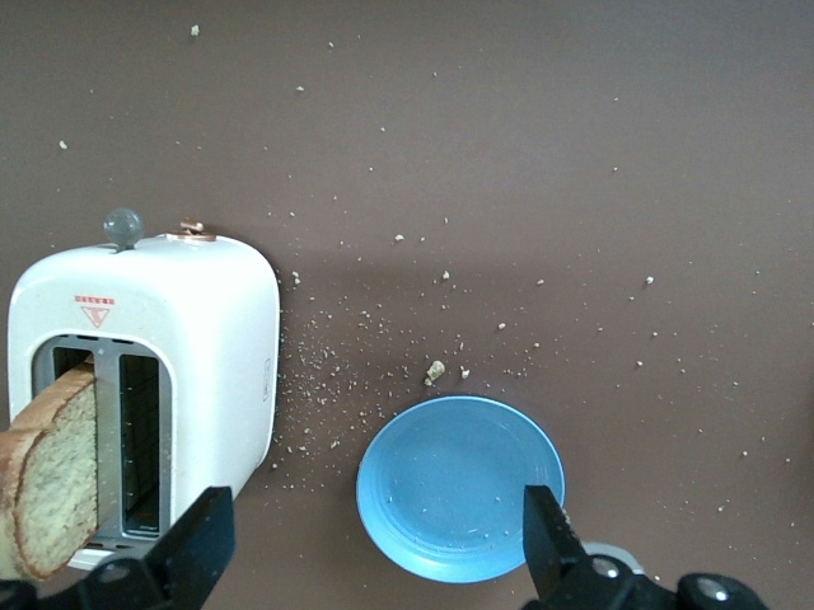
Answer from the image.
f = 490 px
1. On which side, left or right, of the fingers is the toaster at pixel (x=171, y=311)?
Left.
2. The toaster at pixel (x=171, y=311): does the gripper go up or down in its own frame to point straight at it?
Up.
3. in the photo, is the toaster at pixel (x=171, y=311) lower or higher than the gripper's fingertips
Higher.
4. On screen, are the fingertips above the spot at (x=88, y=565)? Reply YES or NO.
YES.
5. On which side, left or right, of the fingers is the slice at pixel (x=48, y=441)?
Left.
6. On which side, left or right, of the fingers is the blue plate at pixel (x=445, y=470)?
Right.
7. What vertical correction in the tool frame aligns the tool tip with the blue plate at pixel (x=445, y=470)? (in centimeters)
Down 12 centimeters.
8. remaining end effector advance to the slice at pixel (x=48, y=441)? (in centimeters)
Approx. 10 centimeters.
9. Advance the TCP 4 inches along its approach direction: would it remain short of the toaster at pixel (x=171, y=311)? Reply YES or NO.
YES.
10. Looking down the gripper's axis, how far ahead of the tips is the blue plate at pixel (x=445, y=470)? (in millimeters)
Approx. 308 millimeters.
